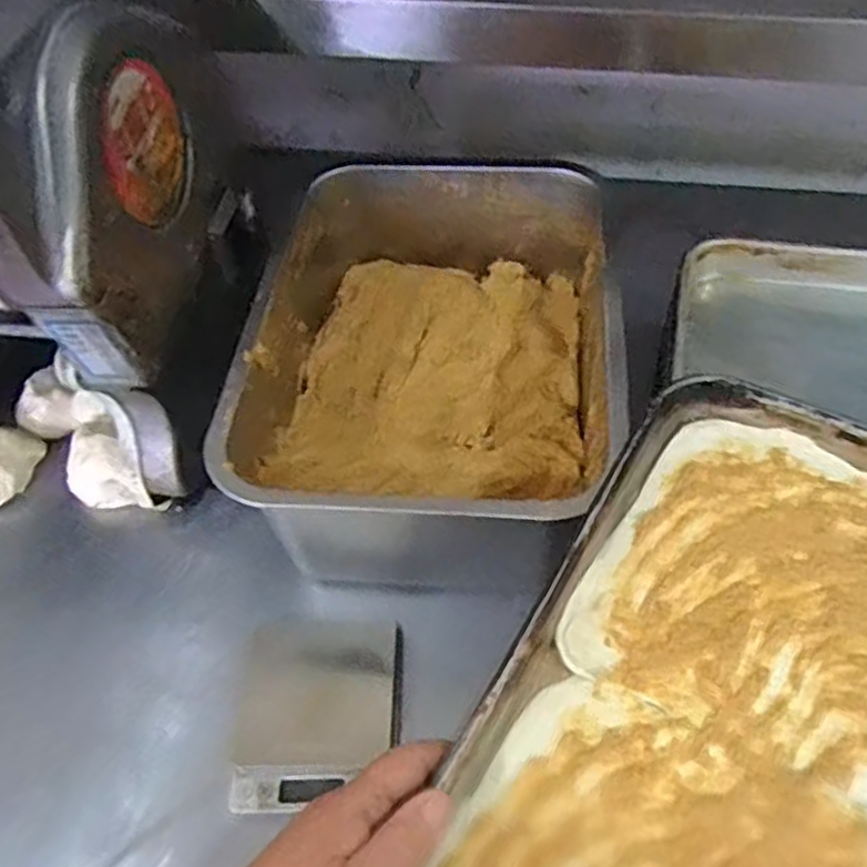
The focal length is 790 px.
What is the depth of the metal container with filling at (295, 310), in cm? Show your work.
Edge pixels: (426, 165), (428, 590)
Physical size ≈ 33.6 cm
Size in the image = √((428 − 426)² + (590 − 165)²) = 425 px
Depth = focal length × physical size / size in the image = 790 × 33.6 / 425 = 62.5 cm
